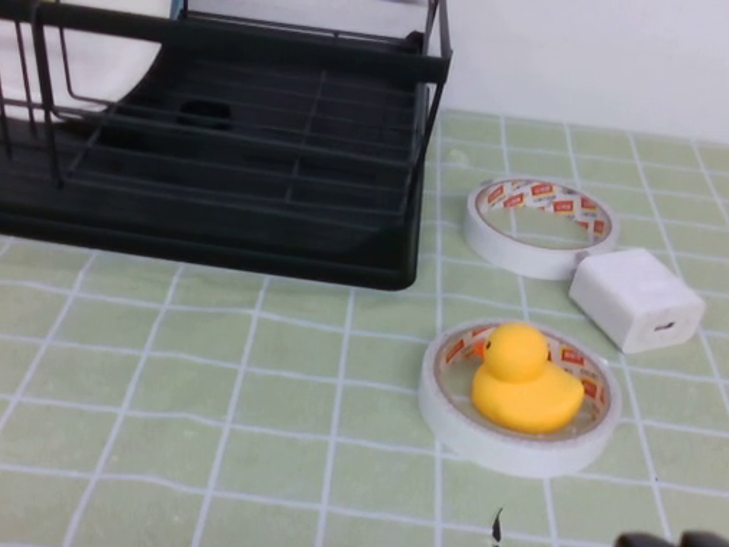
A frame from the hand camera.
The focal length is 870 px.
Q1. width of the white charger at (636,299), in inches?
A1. 2.7 in

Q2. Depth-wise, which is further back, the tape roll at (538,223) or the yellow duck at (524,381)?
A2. The tape roll

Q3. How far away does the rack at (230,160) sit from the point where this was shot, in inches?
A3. 20.8 in

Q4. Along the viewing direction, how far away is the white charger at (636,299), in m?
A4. 0.456 m

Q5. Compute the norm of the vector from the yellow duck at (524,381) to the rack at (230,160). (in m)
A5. 0.234 m

